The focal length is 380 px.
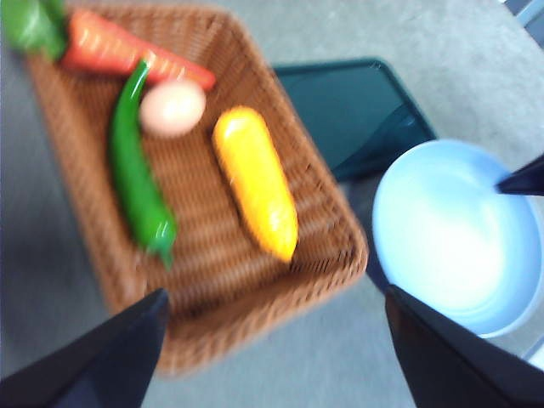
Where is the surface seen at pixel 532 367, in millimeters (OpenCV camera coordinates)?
(50, 32, 75)

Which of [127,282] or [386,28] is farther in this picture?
[386,28]

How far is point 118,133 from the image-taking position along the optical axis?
1.000ft

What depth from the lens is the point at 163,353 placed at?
0.222 metres

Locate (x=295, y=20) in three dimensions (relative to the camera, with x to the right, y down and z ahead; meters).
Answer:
(0.024, -0.259, 0.545)

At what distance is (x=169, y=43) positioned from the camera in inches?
14.89

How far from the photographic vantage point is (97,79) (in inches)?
13.91

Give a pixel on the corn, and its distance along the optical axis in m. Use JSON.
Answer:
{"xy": [254, 196], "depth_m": 0.317}

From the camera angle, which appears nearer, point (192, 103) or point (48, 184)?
point (48, 184)

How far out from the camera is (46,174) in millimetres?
309

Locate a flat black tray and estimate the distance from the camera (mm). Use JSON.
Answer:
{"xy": [348, 111], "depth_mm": 491}

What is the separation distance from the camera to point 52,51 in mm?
287

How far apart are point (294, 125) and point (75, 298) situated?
0.742 ft

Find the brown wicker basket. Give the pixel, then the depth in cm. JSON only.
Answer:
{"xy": [212, 297], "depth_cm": 30.3}

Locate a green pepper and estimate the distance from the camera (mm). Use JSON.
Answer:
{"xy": [137, 178], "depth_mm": 290}

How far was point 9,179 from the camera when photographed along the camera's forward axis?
11.67 inches

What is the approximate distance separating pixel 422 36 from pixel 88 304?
25.93 inches

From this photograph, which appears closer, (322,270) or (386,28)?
(322,270)

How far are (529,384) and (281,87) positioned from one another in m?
0.431

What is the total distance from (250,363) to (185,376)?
0.164 ft

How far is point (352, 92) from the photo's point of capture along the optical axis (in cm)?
51.3
